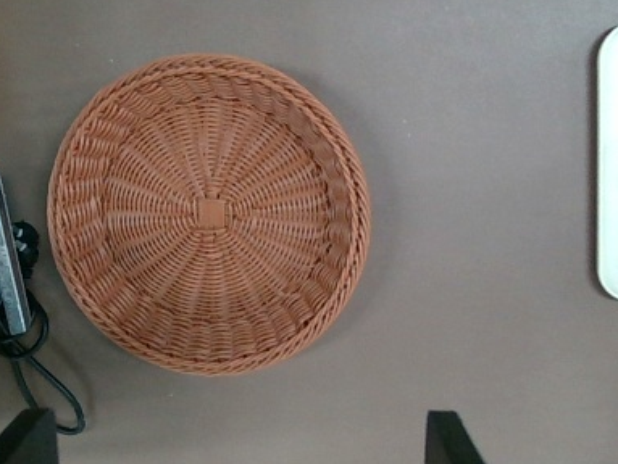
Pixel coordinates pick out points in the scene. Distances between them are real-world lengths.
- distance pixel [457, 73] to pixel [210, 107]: 23cm
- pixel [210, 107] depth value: 58cm
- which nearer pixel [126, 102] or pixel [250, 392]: pixel [126, 102]
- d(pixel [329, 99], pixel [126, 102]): 19cm
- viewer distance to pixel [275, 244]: 60cm
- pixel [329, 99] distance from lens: 59cm
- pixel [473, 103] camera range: 59cm
